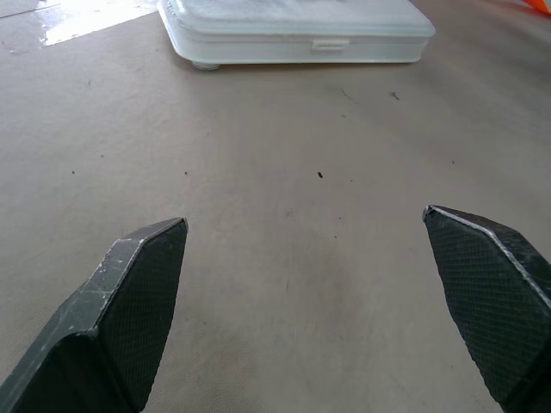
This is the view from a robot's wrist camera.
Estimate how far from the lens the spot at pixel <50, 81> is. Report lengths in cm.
18.2 cm
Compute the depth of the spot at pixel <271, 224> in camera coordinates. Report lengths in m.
0.154 m
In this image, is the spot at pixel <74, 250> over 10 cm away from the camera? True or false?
True
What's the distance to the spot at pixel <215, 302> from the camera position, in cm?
12.8 cm
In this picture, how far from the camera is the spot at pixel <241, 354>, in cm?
11.9 cm
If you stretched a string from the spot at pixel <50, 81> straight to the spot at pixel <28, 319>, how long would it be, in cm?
13.3 cm
